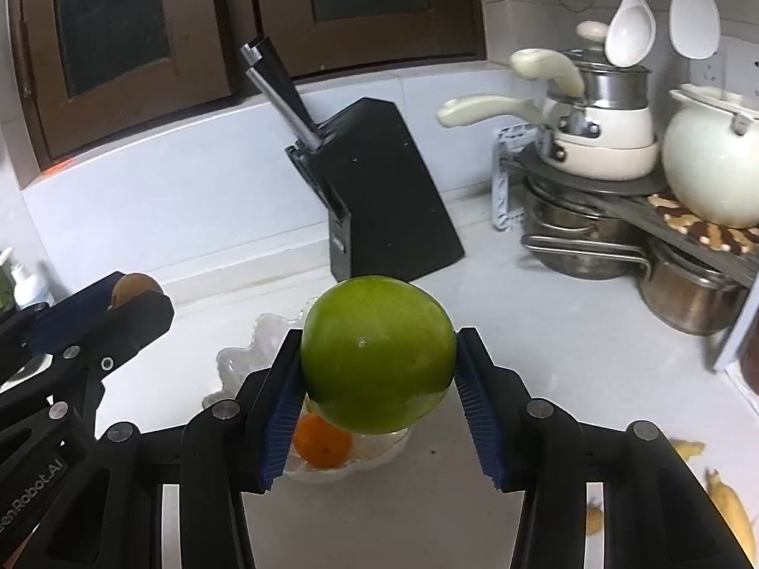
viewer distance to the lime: 10 centimetres
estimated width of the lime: 4 centimetres
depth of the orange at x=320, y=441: 26 centimetres
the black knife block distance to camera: 44 centimetres
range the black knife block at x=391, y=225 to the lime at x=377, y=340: 35 centimetres
